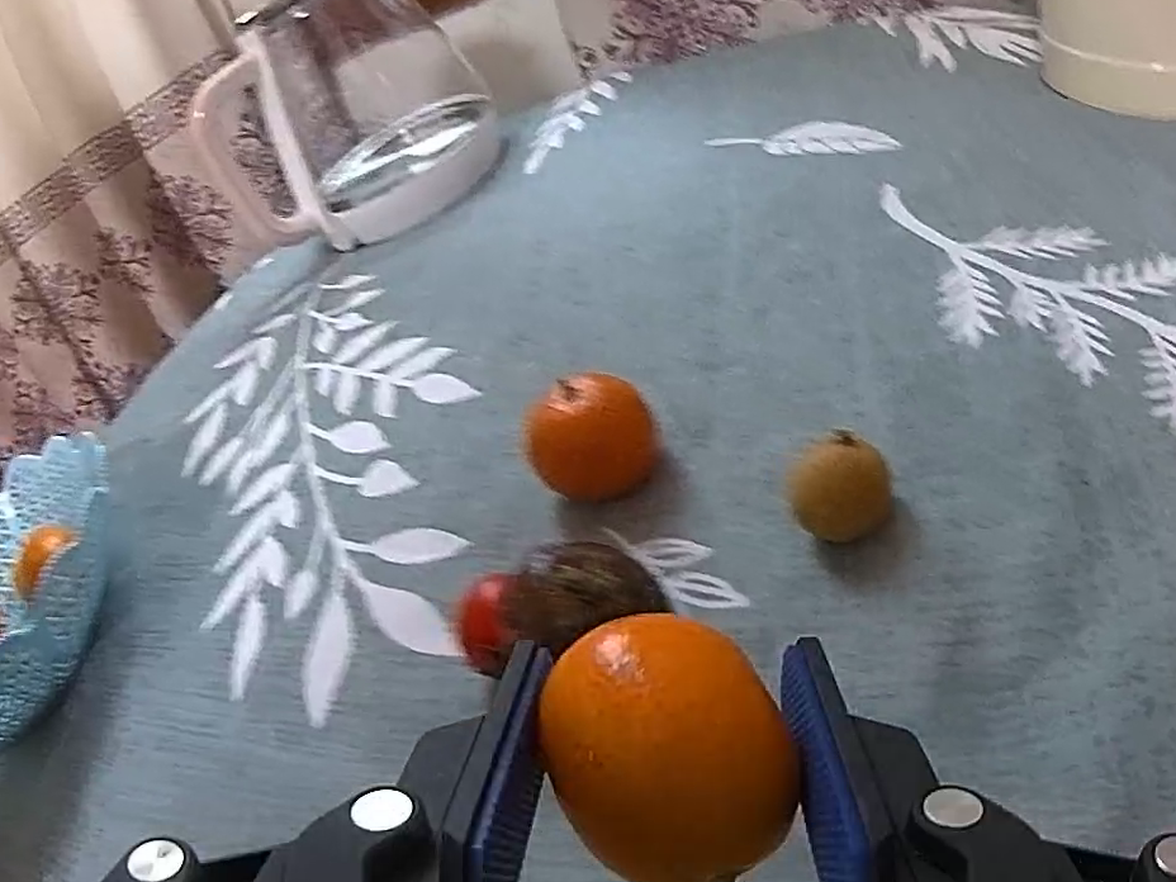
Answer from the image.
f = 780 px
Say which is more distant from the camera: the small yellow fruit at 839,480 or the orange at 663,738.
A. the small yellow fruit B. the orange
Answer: A. the small yellow fruit
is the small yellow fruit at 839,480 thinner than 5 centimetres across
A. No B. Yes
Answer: B. Yes
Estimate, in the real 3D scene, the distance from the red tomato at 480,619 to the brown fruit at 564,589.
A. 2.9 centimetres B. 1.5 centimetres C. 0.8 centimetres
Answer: A. 2.9 centimetres
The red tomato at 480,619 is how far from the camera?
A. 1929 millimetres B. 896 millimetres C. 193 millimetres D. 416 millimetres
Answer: C. 193 millimetres
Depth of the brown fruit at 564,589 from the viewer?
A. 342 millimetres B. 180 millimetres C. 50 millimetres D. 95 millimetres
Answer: B. 180 millimetres
